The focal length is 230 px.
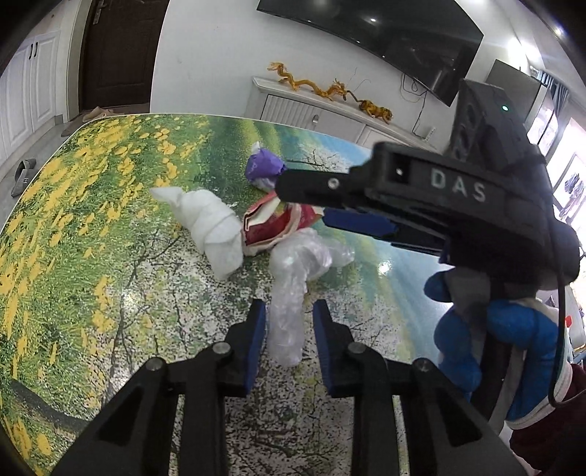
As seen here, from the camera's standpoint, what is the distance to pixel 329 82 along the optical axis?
1097 millimetres

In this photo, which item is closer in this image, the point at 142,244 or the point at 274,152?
the point at 142,244

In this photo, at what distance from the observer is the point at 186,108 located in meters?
1.063

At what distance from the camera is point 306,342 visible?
12.8 cm

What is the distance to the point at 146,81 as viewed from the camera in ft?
3.819

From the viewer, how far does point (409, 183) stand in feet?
0.210

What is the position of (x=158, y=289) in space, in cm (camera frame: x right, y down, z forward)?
(-8.0, 2.6, 11.8)

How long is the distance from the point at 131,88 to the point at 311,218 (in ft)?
6.928

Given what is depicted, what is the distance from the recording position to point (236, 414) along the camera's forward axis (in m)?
0.089

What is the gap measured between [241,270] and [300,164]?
0.572ft

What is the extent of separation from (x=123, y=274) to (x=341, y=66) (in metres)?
1.486

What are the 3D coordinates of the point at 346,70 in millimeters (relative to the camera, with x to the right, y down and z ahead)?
(348, -1082, 1036)

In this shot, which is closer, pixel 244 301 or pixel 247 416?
pixel 247 416

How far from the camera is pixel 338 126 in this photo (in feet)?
3.548

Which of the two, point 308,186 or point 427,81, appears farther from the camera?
point 427,81

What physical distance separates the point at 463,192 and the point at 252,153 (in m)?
0.171

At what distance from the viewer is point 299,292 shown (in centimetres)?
12.2
